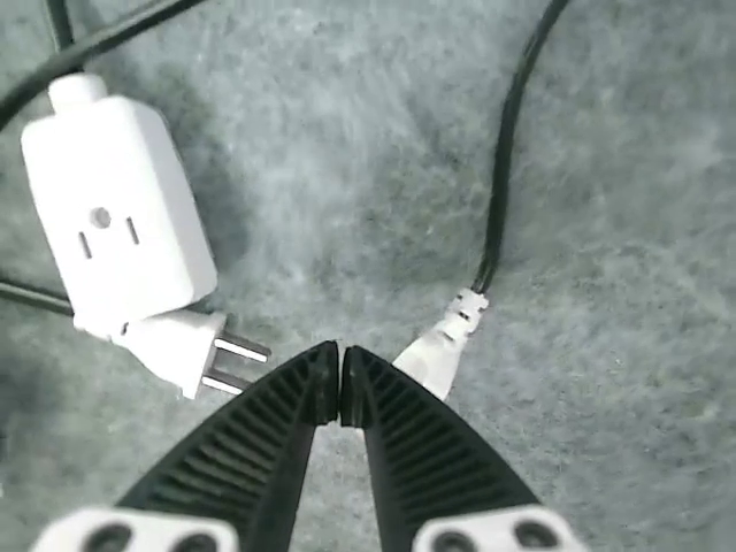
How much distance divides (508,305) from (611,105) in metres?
0.06

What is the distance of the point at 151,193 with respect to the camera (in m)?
0.12

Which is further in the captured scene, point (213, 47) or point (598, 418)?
point (598, 418)

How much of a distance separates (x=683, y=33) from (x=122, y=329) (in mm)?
160

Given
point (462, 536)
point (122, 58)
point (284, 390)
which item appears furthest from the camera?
point (122, 58)

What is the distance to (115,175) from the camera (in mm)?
117

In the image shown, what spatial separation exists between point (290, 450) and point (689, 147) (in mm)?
120

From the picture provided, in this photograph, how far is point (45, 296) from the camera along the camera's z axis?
0.478 ft

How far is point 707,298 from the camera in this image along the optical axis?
14.4 centimetres

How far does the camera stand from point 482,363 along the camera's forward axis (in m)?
0.15

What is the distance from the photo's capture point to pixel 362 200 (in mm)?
138

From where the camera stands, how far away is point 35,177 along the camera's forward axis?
119 millimetres

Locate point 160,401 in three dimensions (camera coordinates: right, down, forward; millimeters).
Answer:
(-66, 38, 158)

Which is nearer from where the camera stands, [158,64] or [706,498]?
[158,64]

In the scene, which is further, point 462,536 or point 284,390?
point 284,390

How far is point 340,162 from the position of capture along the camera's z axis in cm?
13.5

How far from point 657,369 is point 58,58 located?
7.13 inches

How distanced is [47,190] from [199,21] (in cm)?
5.3

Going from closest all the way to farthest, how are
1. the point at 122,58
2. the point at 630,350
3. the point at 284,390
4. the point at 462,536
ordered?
the point at 462,536 → the point at 284,390 → the point at 122,58 → the point at 630,350

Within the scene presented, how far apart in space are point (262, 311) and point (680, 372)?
0.400ft

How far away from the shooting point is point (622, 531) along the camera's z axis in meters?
0.17

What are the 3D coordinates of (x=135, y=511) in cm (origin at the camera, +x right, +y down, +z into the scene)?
(-3.6, 3.4, 7.6)

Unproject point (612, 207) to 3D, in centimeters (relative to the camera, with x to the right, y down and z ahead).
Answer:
(6.1, -1.8, 13.6)
